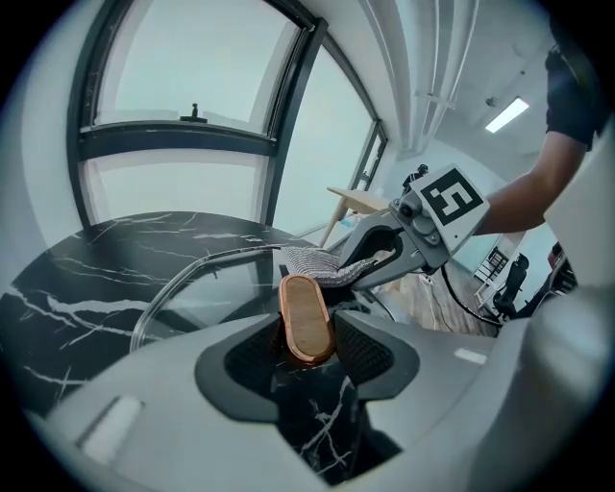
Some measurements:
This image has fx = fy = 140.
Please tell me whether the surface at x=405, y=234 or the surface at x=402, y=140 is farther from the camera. the surface at x=402, y=140
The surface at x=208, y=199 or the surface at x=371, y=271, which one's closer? the surface at x=371, y=271
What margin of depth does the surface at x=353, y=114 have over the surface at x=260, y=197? 30.6 centimeters
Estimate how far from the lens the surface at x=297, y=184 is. 115.7 centimeters
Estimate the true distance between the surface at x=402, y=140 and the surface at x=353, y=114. 178.4 centimeters
